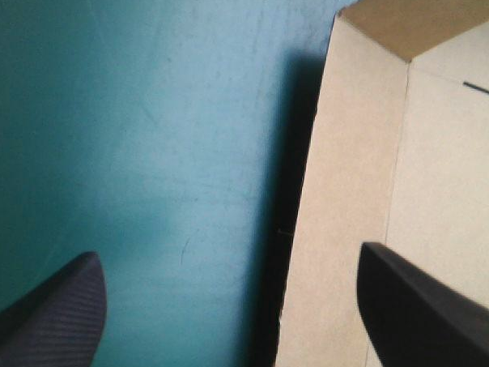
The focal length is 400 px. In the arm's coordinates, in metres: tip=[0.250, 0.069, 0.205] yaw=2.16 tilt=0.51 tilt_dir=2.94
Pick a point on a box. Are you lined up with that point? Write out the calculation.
Box: pixel (397, 170)
Where the gripper would land: (145, 221)
Error right in the image ≈ 0.194 m
Error up in the image ≈ 0.026 m
Image right, in the arm's axes = (cos(yaw), sin(yaw)) = (cos(2.16), sin(2.16)) = (-0.556, 0.831)
Image up, in the arm's axes = (-sin(yaw), cos(yaw)) = (-0.831, -0.556)
Move = error right × image right + error up × image up = 0.194 × (-0.556, 0.831) + 0.026 × (-0.831, -0.556) = (-0.129, 0.147) m
New position = tip + move = (0.250, 0.069) + (-0.129, 0.147) = (0.121, 0.216) m
Distance to move = √((-0.129)² + 0.147²) = 0.196 m
Lined up (within 0.02 m)? 0.196 ≥ 0.02, so no
